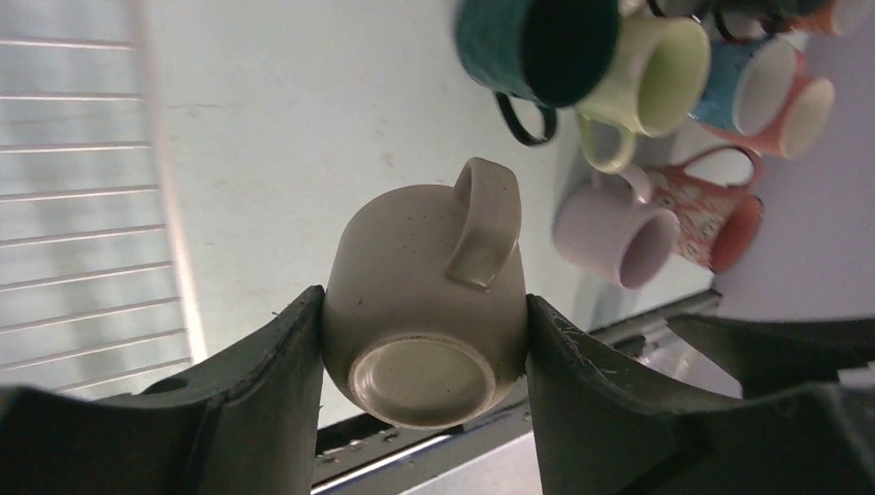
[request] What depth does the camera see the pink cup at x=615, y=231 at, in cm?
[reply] 42.5cm or so.
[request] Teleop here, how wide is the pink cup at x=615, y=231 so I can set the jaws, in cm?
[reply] Best guess: 12.4cm.
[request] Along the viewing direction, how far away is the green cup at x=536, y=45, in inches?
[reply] The depth is 13.8in.
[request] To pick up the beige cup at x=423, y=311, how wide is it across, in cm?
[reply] 5.5cm
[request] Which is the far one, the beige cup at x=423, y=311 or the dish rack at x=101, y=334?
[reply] The dish rack lies farther out.
